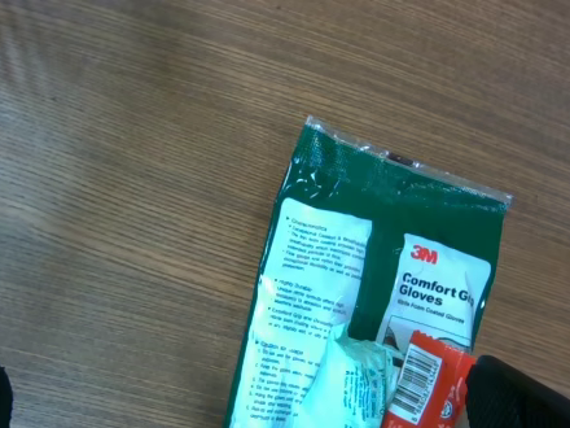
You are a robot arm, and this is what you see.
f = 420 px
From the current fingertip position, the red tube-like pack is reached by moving 8 cm to the right, 8 cm down and 7 cm forward.
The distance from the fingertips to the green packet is 15 cm.
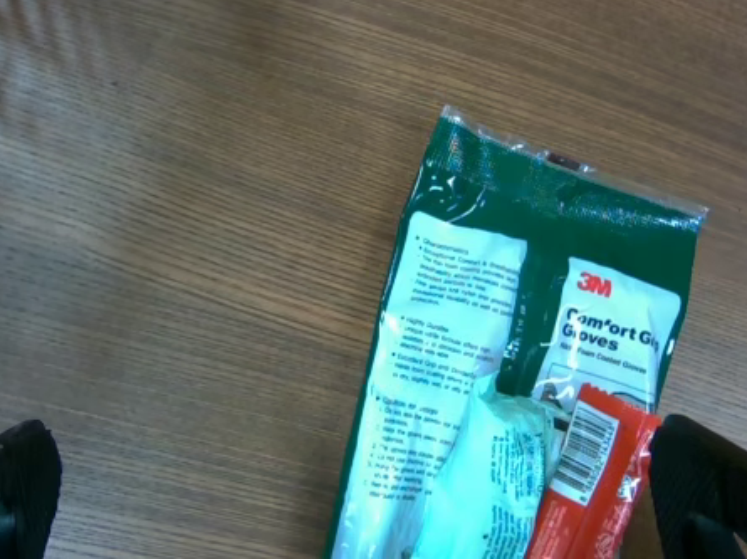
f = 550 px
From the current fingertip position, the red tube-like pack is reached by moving 8 cm to the right, 8 cm down and 6 cm forward.
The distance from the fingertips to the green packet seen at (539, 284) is 15 cm.
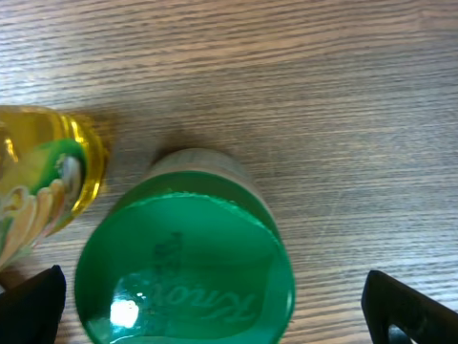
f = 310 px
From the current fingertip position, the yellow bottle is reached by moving 6 cm to the left, 4 cm up and 1 cm forward.
